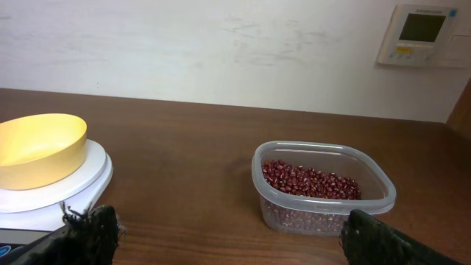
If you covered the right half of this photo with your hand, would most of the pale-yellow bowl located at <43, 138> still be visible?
yes
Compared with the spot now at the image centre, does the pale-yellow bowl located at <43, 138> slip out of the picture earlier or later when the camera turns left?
later
